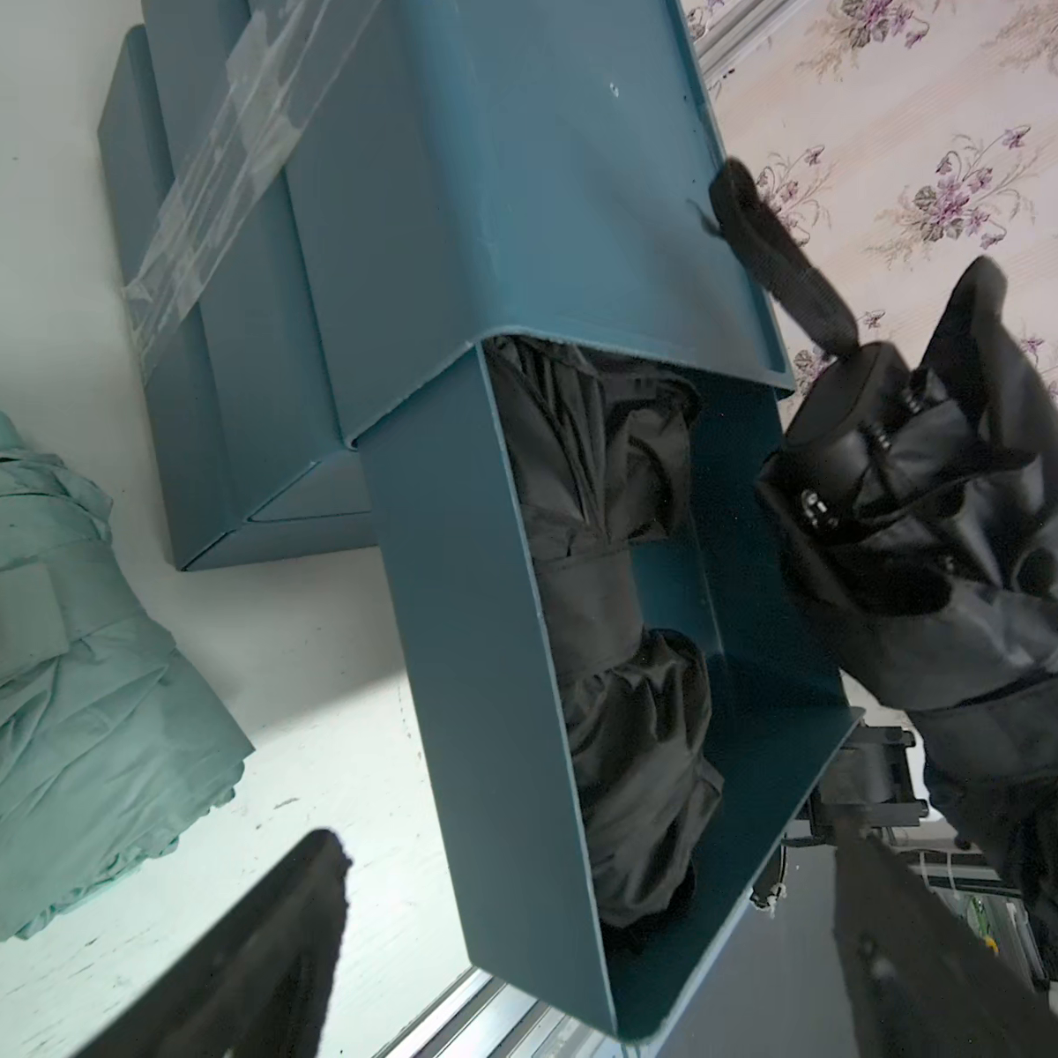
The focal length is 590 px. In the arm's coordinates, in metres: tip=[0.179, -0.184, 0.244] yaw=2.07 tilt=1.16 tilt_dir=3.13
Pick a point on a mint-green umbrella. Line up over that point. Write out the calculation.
Mint-green umbrella: at (21, 659)
Where the gripper would land: (187, 845)
Gap right in the picture ≈ -0.063 m
Gap up in the picture ≈ 0.049 m
Picture right, in the arm's axes = (cos(yaw), sin(yaw)) = (cos(2.07), sin(2.07)) = (-0.479, 0.878)
Picture up, in the arm's axes = (-sin(yaw), cos(yaw)) = (-0.878, -0.479)
Move = gap right * picture right + gap up * picture up = -0.063 * (-0.479, 0.878) + 0.049 * (-0.878, -0.479) = (-0.013, -0.079) m
Target = tip + move = (0.179, -0.184) + (-0.013, -0.079) = (0.166, -0.263) m
Length of the move = sqrt((-0.013)^2 + (-0.079)^2) = 0.080 m
Lined up already (within 0.02 m)? 0.080 >= 0.02, so no
